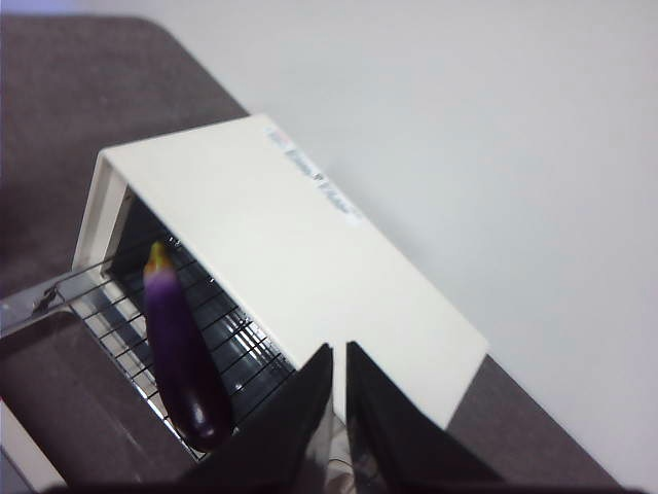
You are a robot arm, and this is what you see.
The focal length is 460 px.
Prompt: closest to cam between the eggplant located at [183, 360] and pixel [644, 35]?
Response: eggplant located at [183, 360]

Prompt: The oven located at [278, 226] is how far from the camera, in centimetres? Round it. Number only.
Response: 43

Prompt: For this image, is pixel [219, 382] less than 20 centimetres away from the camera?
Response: No

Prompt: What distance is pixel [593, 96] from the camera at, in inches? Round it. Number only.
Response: 23

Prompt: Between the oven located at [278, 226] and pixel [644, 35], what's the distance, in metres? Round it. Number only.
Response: 0.47

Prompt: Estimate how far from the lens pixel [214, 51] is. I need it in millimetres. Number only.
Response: 888

